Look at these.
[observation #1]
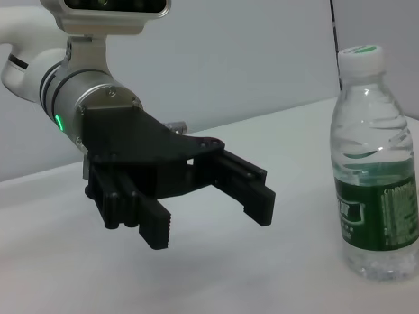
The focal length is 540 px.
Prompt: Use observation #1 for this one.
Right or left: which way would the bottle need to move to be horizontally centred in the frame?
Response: Left

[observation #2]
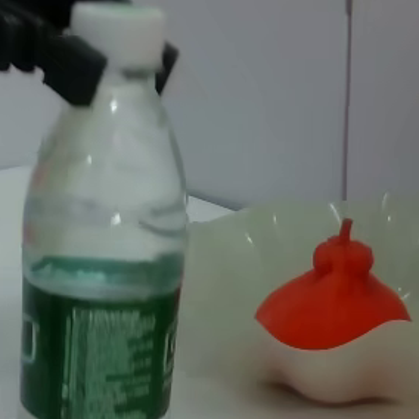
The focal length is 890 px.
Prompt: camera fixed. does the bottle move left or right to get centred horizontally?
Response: Right

